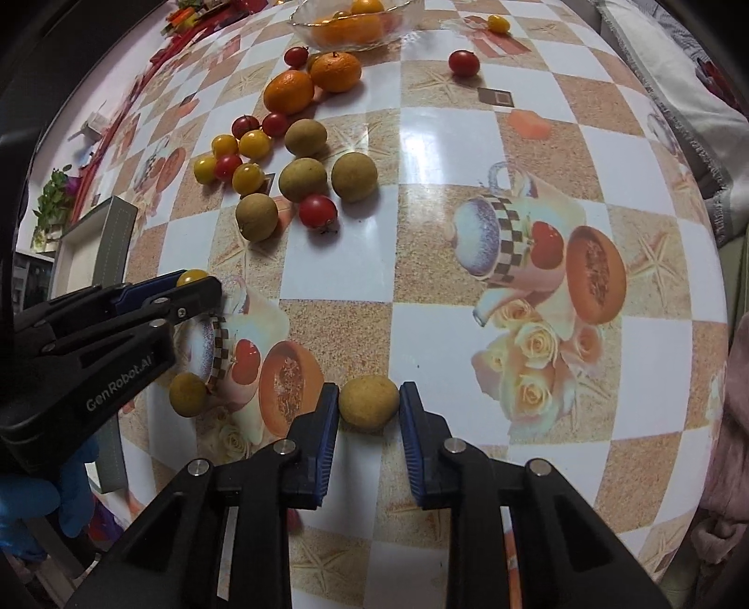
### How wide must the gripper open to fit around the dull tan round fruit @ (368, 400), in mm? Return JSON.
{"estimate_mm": 23}

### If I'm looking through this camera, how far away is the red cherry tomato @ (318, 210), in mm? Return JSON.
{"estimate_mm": 139}

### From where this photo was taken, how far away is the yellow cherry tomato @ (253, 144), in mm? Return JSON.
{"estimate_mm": 158}

